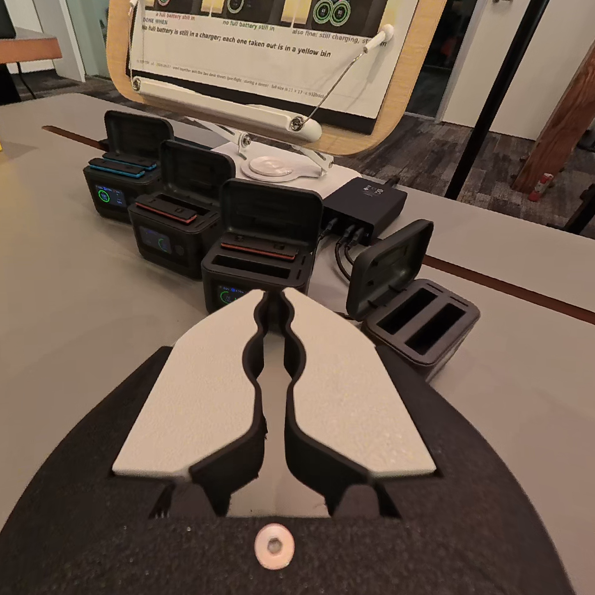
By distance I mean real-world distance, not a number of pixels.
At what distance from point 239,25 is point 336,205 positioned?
0.18 metres

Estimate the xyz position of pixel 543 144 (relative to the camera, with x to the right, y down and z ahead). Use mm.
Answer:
(1444, -892, 2132)

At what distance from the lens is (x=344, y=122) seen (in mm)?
294

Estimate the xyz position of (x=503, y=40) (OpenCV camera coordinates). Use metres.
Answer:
(1.686, -2.122, 3.015)

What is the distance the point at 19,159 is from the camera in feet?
1.42

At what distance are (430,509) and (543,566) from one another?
0.02m

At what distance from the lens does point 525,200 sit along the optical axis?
87.82 inches

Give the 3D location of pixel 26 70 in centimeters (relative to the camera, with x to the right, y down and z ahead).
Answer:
(-280.6, -233.0, 334.6)

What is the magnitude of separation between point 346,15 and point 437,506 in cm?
34.3

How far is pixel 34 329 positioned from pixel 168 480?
0.788 feet

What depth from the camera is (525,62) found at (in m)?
3.00

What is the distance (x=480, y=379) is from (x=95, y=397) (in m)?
0.26

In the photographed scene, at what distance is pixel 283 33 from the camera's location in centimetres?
29.9

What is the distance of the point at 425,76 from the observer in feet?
11.69

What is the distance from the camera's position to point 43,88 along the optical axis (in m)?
3.15

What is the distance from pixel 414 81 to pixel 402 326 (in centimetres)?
20.3

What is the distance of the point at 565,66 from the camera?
9.575ft

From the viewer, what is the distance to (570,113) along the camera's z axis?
200.7cm
